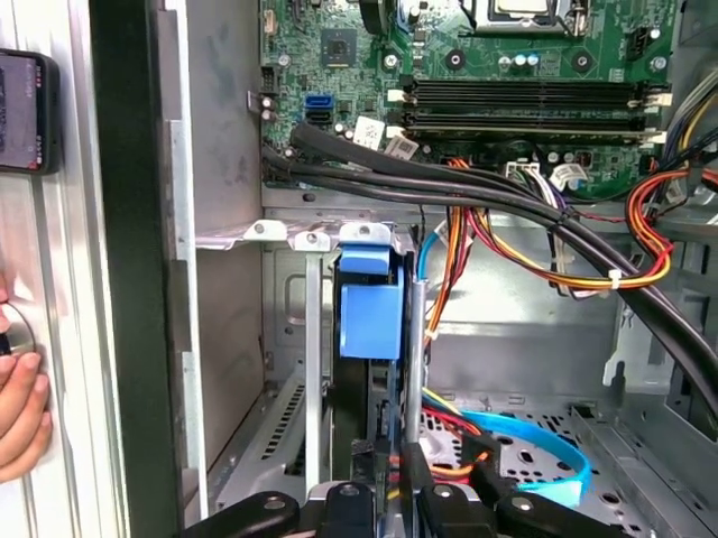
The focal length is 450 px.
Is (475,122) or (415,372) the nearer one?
(415,372)

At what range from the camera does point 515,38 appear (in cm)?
26.3

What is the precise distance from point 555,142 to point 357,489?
0.758 ft

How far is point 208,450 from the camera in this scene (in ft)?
0.68

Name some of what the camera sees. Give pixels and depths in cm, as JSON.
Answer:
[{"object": "disk", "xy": [369, 321], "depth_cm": 15.5}]

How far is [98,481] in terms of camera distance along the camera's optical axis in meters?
0.36

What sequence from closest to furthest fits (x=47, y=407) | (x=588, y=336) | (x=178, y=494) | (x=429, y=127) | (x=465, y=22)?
(x=178, y=494), (x=429, y=127), (x=465, y=22), (x=588, y=336), (x=47, y=407)

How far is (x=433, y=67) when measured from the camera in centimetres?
26.9

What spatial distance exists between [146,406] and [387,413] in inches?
3.38

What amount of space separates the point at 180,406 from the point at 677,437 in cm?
25.8

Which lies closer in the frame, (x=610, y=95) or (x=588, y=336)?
(x=610, y=95)

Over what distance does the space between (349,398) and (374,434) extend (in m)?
0.02

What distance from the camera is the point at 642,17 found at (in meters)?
0.26

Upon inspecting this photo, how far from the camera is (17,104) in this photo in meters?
0.30

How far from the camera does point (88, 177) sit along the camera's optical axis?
0.32 metres

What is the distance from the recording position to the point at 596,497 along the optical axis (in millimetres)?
225

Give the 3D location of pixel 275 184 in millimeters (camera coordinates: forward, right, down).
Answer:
(292, -55, -59)

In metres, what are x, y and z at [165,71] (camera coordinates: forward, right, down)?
(0.135, -0.059, -0.062)
